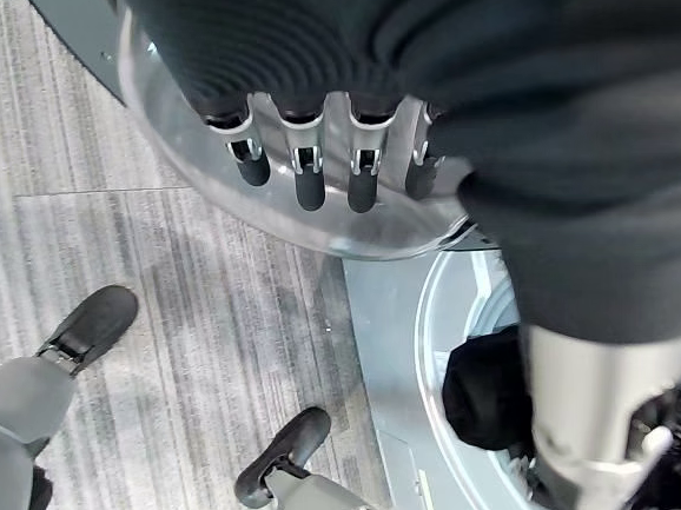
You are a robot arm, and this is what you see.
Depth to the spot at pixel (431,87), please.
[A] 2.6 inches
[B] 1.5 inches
A
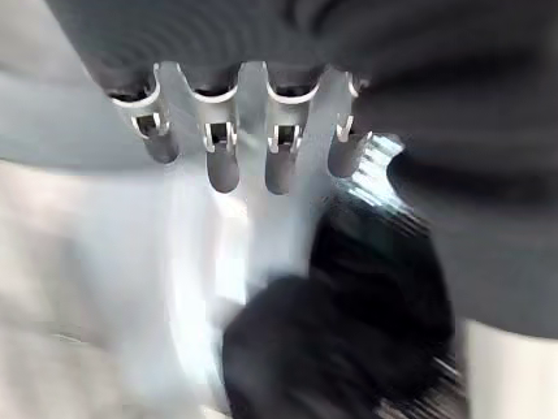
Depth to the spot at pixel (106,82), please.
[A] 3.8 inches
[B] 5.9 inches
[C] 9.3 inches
A
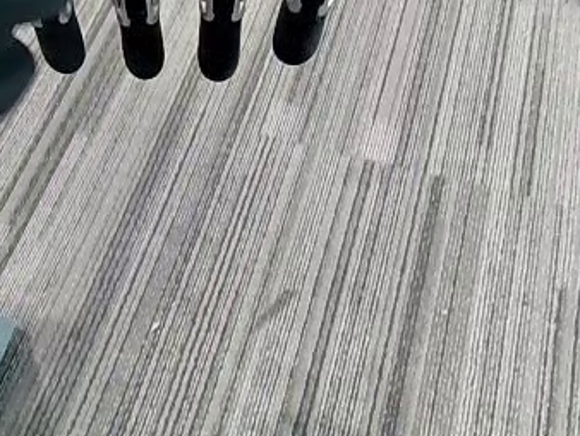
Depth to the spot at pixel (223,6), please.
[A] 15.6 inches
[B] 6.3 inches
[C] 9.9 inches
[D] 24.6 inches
B
